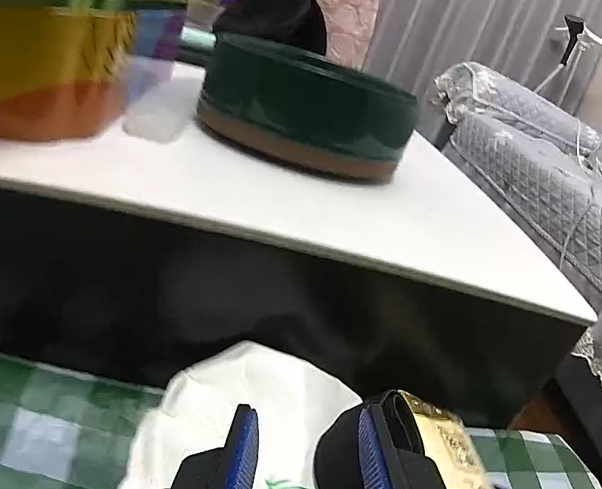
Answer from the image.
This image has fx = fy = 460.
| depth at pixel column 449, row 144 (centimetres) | 154.1 |
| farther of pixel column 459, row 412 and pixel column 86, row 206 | pixel column 459, row 412 |
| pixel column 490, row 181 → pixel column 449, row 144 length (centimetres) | 35.5 |
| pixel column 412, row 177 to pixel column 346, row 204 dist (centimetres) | 12.2 |
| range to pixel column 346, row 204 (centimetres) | 23.3 |
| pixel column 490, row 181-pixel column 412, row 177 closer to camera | pixel column 412, row 177 |
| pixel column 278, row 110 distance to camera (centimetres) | 24.0 |
